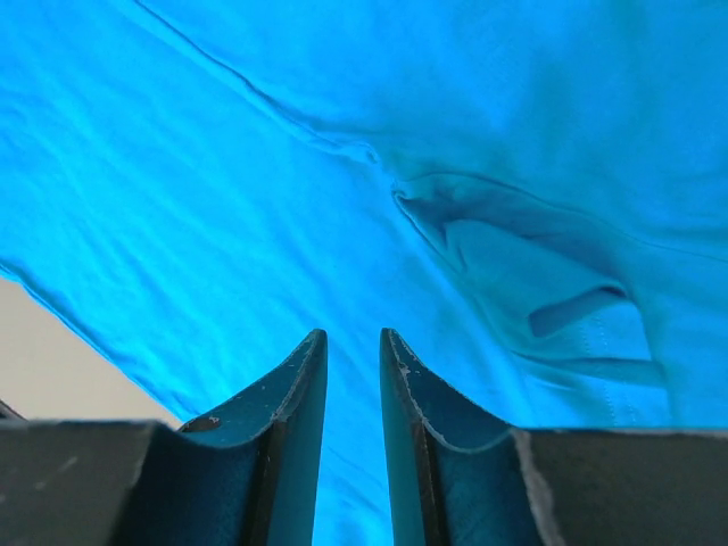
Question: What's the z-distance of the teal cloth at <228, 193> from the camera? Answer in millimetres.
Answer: Approx. 205 mm.

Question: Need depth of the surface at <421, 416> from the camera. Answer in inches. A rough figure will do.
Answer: Approx. 3 in.

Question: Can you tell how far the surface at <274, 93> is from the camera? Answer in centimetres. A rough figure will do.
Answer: Approx. 18 cm.

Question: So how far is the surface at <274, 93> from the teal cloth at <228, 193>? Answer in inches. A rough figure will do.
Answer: Approx. 2 in.

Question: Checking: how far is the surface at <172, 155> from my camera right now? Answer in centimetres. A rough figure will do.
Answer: Approx. 21 cm.

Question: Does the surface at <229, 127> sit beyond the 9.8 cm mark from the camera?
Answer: Yep.

